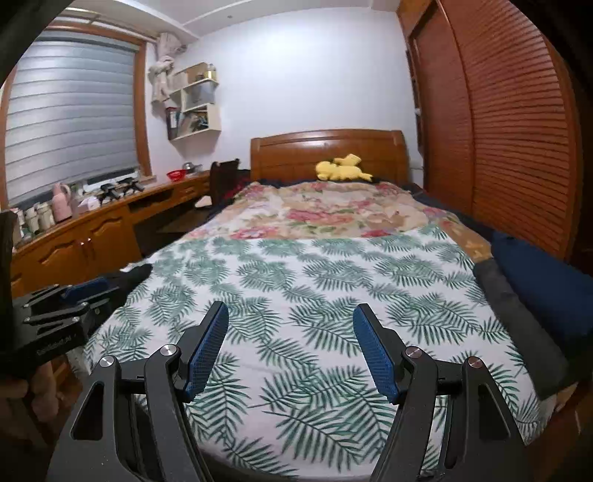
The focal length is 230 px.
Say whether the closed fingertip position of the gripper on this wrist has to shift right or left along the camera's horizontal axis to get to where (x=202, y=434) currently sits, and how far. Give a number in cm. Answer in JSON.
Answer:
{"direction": "left", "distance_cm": 12.3}

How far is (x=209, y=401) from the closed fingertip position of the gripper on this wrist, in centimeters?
26.2

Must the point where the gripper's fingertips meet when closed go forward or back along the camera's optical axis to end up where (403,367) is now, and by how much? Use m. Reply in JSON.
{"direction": "back", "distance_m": 0.057}

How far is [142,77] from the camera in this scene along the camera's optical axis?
1.375m

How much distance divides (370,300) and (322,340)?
0.163 meters

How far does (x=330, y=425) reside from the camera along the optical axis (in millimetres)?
220

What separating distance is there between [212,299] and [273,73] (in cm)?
221.5

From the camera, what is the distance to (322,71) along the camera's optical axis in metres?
1.691

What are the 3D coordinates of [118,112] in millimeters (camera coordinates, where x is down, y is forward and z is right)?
(-1169, 1304, -1502)

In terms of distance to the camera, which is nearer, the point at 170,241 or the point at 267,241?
the point at 267,241

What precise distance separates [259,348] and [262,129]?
2.140 m

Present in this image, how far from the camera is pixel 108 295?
153 millimetres

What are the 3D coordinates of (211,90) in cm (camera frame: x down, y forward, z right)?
(-156.1, 179.7, -78.5)

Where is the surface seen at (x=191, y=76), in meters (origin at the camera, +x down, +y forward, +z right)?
(-1.813, 1.770, -1.048)

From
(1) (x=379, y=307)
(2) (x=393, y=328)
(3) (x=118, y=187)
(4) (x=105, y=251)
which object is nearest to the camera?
(2) (x=393, y=328)

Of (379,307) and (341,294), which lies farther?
(341,294)

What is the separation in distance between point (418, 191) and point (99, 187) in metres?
2.456

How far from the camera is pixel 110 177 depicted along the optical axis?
4.571ft

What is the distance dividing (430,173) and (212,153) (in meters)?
2.100

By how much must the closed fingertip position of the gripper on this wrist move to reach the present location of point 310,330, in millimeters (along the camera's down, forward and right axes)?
(123, 284, 38)

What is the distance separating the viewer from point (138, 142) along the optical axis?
63.42 inches

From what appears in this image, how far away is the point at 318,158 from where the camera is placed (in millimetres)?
1929

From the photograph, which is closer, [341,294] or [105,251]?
[341,294]

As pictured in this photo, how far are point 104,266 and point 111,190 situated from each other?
0.565 meters

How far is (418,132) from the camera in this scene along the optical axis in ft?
5.586

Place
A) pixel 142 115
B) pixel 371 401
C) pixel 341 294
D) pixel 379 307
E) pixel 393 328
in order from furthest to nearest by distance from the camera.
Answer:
1. pixel 142 115
2. pixel 341 294
3. pixel 379 307
4. pixel 393 328
5. pixel 371 401

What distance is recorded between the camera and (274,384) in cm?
29.3
